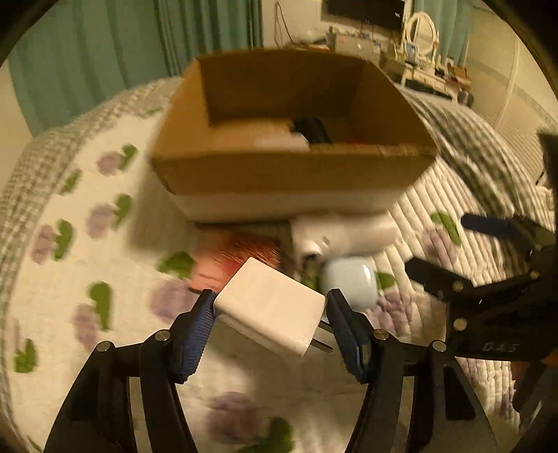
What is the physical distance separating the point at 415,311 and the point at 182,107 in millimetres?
301

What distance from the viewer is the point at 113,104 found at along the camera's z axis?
0.334 m

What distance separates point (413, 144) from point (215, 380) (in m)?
0.256

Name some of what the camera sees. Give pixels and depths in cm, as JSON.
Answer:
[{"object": "white plug adapter", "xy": [270, 309], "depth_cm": 10.1}]

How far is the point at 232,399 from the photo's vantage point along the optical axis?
12.3cm

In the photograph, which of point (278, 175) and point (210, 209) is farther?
point (210, 209)

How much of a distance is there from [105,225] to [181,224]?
9.7 cm

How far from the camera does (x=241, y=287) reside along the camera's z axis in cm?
10.9

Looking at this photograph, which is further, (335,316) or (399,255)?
(399,255)

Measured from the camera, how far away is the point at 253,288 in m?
0.109

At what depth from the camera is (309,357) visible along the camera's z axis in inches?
5.77

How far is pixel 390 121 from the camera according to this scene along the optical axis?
17.4 cm

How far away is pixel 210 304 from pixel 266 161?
9.3 centimetres

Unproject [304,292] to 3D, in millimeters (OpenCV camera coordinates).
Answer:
(18, 29, 112)

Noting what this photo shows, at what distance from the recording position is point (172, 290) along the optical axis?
169mm

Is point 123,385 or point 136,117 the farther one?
point 136,117

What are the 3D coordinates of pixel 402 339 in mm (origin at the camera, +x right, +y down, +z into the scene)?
(118, 91, 150)

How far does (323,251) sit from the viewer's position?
17.9 centimetres
